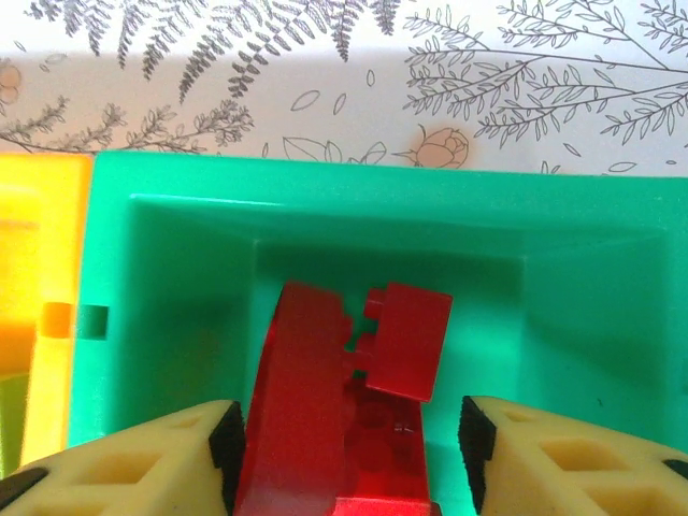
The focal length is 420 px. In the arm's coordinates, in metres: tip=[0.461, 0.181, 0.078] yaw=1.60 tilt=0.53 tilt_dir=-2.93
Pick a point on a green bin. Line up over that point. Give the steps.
Green bin: at (171, 215)
Going straight down, the gripper lands at: (363, 384)
Error right in the picture ≈ -0.041 m
Error up in the picture ≈ 0.046 m
Picture right, in the arm's axes = (cos(yaw), sin(yaw)) = (cos(1.60), sin(1.60)) = (-0.029, 1.000)
Picture up, in the arm's axes = (-sin(yaw), cos(yaw)) = (-1.000, -0.029)
Move = error right × picture right + error up × picture up = -0.041 × (-0.029, 1.000) + 0.046 × (-1.000, -0.029) = (-0.045, -0.042) m
Target = tip + move = (0.461, 0.181) + (-0.045, -0.042) = (0.416, 0.139) m
Length of the move = √((-0.045)² + (-0.042)²) = 0.062 m
Lined up before moving (within 0.02 m)? 0.062 ≥ 0.02, so no
